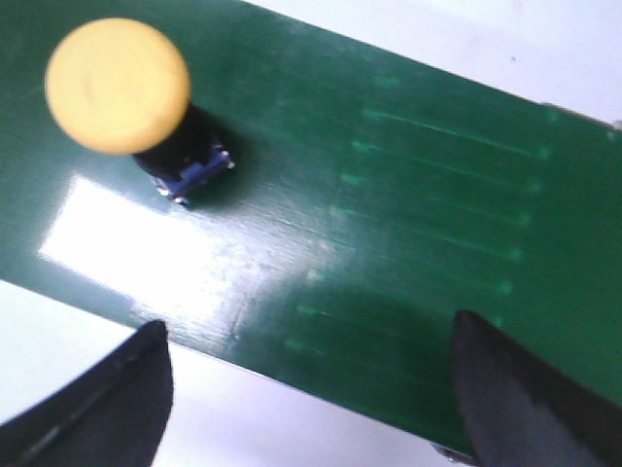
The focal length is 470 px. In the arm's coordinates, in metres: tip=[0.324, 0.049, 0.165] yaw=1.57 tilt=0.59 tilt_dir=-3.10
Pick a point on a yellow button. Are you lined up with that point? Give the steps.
Yellow button: at (118, 87)
Spot straight below the gripper: (320, 345)
Error right in the image ≈ -0.049 m
Error up in the image ≈ 0.068 m
Image right, in the arm's axes = (cos(yaw), sin(yaw)) = (cos(1.57), sin(1.57)) = (0.001, 1.000)
Image up, in the arm's axes = (-sin(yaw), cos(yaw)) = (-1.000, 0.001)
Move = error right × image right + error up × image up = -0.049 × (0.001, 1.000) + 0.068 × (-1.000, 0.001) = (-0.068, -0.049) m
Target = tip + move = (0.324, 0.049) + (-0.068, -0.049) = (0.256, 0.000) m
Length of the move = √((-0.068)² + (-0.049)²) = 0.084 m
Lined up (within 0.02 m)? 0.084 ≥ 0.02, so no
